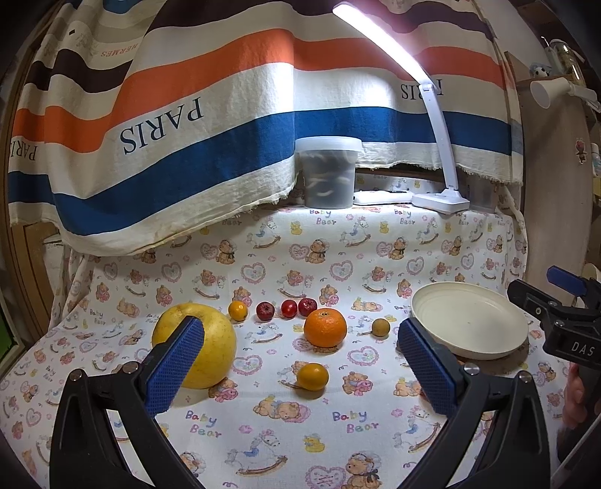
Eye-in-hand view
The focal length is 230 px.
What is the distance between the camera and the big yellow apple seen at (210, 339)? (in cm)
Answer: approximately 18.0 centimetres
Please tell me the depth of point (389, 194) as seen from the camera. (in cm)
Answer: approximately 38.4 centimetres
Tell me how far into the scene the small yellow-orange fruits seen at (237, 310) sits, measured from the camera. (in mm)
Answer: approximately 304 millimetres
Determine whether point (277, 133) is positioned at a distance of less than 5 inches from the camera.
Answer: nope
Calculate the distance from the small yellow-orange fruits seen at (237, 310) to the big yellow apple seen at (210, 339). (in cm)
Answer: approximately 12.4 centimetres
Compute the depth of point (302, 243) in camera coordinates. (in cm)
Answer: approximately 32.9 centimetres
